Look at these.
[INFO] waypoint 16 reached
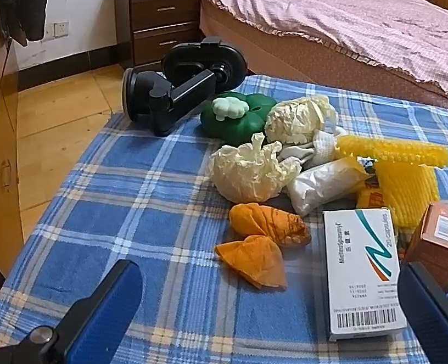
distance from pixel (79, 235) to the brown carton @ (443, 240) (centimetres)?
Straight line: 27.5 cm.

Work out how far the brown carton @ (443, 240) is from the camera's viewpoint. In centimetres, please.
About 19.0 cm.

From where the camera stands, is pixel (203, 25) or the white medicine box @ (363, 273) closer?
The white medicine box @ (363, 273), I think.

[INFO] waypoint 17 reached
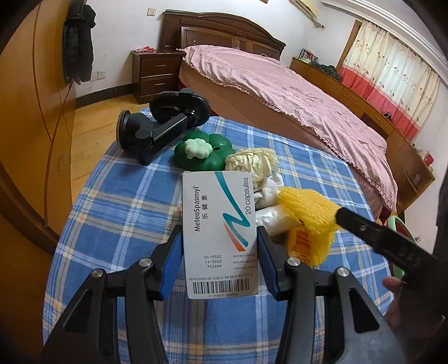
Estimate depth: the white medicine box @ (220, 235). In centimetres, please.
10.6 cm or so.

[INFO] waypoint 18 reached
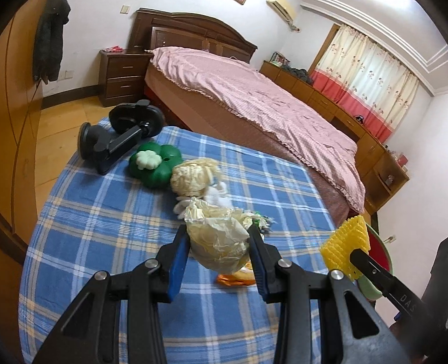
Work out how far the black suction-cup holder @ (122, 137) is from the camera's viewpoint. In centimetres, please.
About 23.8 cm from the camera.

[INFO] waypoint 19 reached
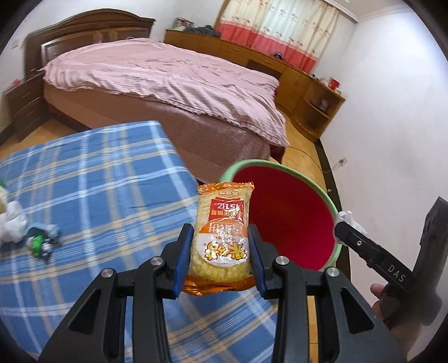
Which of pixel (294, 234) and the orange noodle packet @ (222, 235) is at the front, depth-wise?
The orange noodle packet @ (222, 235), by the look of it.

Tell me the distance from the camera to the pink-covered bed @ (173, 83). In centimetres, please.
Close to 67.3 cm.

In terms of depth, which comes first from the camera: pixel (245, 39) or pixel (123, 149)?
I'd say pixel (123, 149).

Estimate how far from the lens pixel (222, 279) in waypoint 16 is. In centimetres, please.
23.2 cm, roughly.

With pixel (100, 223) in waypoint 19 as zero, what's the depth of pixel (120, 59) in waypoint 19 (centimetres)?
Pixel (120, 59) in waypoint 19 is 75.1 cm farther back.

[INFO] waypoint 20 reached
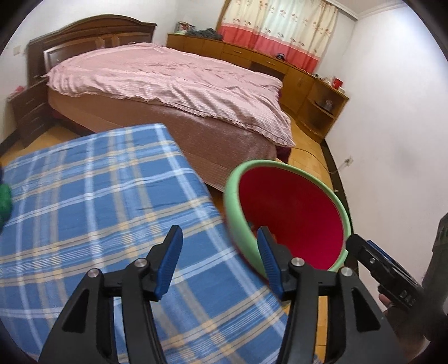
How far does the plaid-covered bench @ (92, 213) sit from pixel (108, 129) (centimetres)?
They're about 86.3 cm apart.

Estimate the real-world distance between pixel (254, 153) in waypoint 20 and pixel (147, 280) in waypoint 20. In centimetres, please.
About 66.9 cm.

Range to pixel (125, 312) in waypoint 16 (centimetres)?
That's 10.0 cm.

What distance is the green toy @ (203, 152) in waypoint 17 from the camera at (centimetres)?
Maybe 21.6 cm.

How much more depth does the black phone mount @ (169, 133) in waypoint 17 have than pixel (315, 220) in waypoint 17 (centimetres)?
Approximately 7.9 cm.

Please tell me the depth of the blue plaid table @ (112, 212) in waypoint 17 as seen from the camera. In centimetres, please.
17.1 cm, roughly.

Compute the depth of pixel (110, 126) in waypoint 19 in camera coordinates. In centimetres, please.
It's about 29.6 cm away.

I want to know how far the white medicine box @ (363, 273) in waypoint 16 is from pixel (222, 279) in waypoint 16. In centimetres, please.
I get 9.6 cm.

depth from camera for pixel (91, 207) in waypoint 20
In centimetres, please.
Depth: 18.7 cm.

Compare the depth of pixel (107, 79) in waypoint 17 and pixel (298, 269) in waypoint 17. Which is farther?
Pixel (107, 79) in waypoint 17 is further away.

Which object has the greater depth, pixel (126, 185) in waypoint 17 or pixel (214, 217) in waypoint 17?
Pixel (126, 185) in waypoint 17 lies farther out.

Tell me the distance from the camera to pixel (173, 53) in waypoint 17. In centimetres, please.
Depth: 116.1 cm.

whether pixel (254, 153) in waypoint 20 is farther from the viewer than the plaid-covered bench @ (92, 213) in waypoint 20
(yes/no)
yes

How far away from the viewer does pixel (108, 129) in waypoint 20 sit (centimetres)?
I'd say 80.2 cm.

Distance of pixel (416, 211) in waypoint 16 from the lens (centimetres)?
23.9 cm, roughly.

